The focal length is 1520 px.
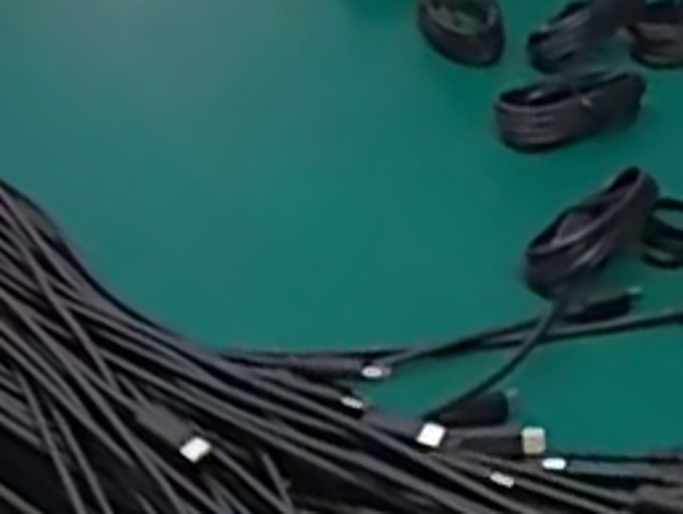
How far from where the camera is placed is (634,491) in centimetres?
47.5

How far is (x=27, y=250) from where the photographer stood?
56.3 centimetres

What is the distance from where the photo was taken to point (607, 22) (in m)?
0.770

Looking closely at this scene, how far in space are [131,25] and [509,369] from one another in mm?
450

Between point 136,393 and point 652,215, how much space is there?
26.5 centimetres

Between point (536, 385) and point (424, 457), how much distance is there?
0.344 feet

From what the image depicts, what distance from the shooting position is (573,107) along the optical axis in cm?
71.0

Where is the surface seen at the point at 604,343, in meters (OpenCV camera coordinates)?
(0.101, 0.033, 0.593)

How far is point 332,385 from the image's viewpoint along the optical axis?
1.643ft

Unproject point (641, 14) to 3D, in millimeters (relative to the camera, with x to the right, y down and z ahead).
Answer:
(152, -123, 773)

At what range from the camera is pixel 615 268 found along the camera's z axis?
24.59 inches

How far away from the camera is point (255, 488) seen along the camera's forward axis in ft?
1.532

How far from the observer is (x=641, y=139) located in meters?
0.708

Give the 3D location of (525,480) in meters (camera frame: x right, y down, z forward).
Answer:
(0.056, 0.068, 0.471)

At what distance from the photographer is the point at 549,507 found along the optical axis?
18.52 inches

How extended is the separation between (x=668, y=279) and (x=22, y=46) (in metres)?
0.470
